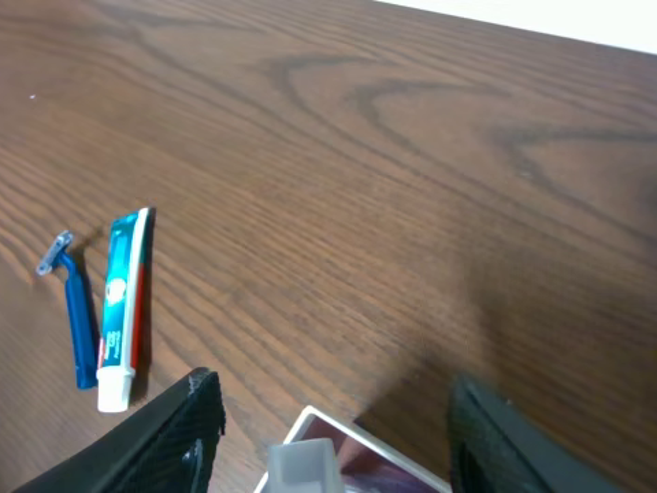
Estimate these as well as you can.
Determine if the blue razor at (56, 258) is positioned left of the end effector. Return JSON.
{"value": true}
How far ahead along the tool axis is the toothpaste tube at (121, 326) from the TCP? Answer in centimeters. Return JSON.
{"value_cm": 16.1}
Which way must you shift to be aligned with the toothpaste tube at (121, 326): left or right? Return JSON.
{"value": "left"}
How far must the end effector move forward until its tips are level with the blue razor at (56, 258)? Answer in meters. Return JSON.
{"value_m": 0.217}
